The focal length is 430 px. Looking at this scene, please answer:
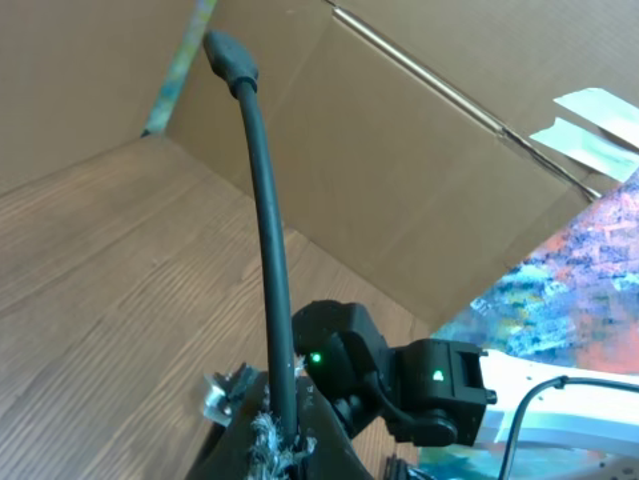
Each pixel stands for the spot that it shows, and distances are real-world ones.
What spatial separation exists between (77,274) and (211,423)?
29.7 cm

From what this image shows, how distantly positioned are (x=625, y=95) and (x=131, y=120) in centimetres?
91.5

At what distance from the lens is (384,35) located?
812mm

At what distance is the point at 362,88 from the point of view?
2.828ft

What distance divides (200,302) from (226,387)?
1.259 ft

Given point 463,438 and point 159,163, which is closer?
point 463,438

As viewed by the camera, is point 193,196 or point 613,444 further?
point 193,196

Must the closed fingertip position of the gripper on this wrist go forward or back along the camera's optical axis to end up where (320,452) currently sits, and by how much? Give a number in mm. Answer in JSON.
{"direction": "back", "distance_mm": 34}

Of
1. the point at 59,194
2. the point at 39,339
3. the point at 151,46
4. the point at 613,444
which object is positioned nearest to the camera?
the point at 613,444

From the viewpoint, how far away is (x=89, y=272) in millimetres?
640

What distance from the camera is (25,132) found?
61.9cm

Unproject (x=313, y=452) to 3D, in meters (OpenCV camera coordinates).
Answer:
(-0.001, 0.030, 0.061)

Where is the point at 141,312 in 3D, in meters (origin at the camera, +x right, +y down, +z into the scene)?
(-0.272, 0.111, 0.642)

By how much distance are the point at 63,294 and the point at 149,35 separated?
0.483 meters

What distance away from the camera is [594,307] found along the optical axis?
93.0cm

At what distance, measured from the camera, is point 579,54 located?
744mm

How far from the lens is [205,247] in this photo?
32.34 inches

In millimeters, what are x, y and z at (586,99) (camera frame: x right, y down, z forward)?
(458, -242, 772)

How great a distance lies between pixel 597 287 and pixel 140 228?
907 mm

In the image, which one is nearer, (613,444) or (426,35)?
(613,444)

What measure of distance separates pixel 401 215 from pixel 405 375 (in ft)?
1.992

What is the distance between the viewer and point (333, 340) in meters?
0.357

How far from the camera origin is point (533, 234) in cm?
90.3

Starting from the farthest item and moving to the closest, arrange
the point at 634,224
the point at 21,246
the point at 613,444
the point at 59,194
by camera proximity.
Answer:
the point at 634,224 > the point at 59,194 > the point at 21,246 > the point at 613,444

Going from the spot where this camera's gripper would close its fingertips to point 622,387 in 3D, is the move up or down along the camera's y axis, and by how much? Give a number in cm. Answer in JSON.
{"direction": "down", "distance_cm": 8.9}

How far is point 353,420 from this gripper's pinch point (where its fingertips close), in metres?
0.316

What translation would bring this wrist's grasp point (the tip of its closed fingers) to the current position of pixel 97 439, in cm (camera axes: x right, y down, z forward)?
(-25.4, 20.1, 39.4)
